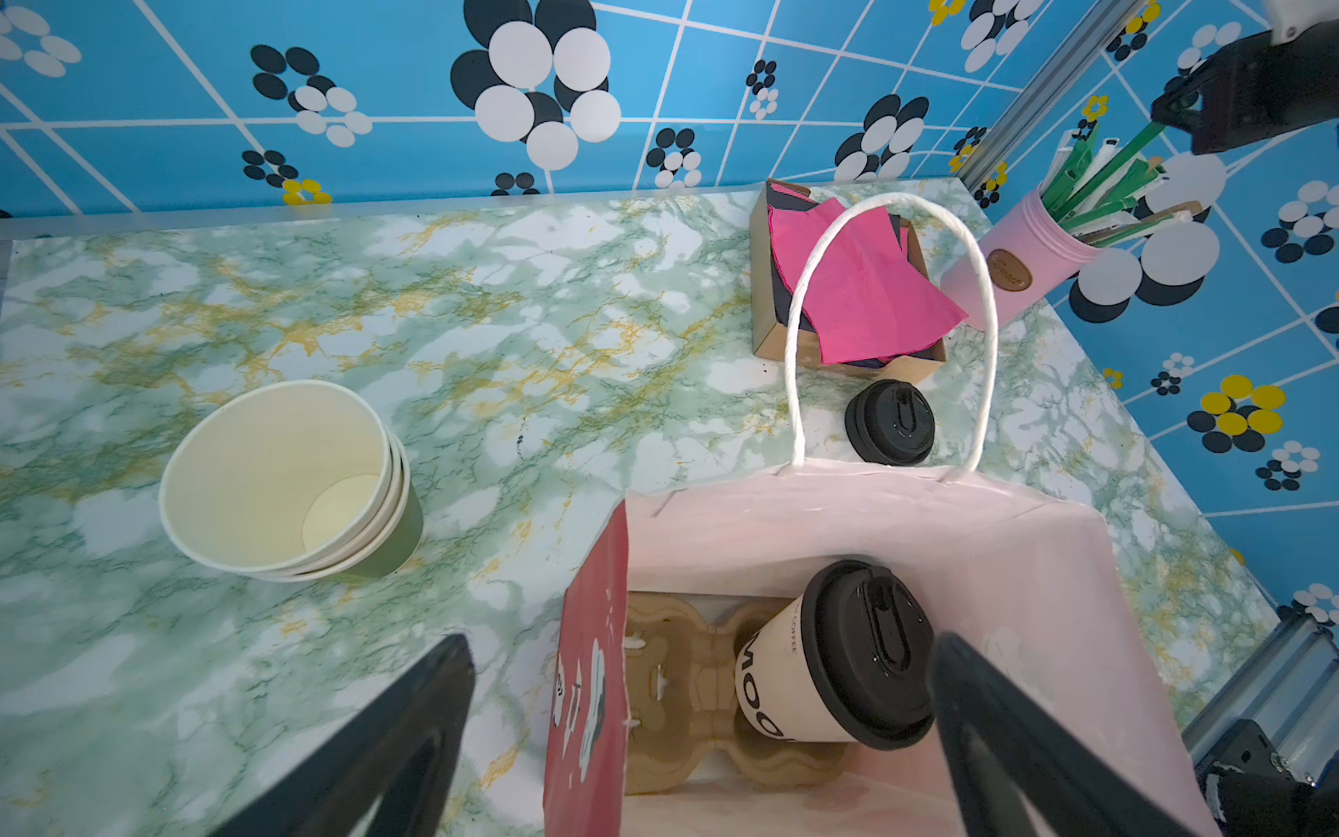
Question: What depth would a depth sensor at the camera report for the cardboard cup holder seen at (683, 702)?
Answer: I'd say 0.325m.

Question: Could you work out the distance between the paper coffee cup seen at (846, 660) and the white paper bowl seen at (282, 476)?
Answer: Estimated: 0.328m.

